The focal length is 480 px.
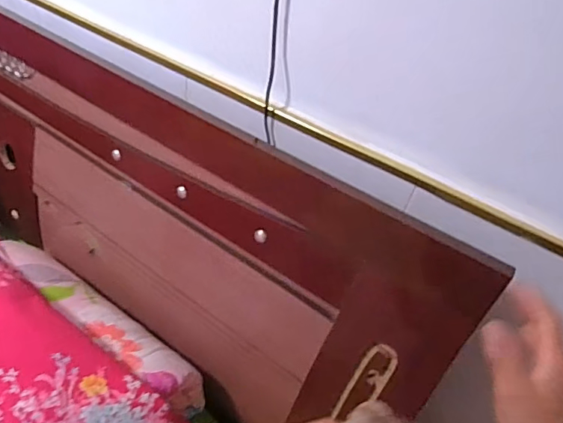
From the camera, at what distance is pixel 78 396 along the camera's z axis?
0.611m

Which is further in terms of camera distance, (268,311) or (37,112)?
(37,112)

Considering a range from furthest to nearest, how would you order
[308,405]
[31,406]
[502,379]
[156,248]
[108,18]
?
[108,18] → [156,248] → [308,405] → [31,406] → [502,379]

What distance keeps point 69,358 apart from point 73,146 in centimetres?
39.8

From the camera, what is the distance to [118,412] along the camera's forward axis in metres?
0.626

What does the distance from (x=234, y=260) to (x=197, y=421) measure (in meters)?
0.348

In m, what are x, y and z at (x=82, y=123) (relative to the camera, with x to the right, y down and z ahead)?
(-0.354, -0.151, 0.809)

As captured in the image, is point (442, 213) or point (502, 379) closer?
point (502, 379)

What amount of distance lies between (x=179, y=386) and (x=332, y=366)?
0.821ft

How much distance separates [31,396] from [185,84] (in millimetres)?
520

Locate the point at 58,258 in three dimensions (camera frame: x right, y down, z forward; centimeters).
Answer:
(-50.2, 10.7, 100.3)

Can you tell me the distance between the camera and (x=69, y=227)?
0.944 metres

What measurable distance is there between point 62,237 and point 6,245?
0.379 ft

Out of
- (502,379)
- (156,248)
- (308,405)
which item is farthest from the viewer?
(156,248)

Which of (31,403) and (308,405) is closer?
(31,403)

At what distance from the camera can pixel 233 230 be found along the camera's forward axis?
0.710 metres

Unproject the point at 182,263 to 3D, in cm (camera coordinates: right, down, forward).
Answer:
(-17.5, 9.2, 79.5)

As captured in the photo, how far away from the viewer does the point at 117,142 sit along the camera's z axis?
0.776m

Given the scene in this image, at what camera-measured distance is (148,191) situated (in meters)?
0.779

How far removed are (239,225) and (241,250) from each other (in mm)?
42

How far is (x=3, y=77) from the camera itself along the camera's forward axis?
2.921ft

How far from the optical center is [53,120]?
857 millimetres

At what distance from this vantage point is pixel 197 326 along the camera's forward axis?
820mm
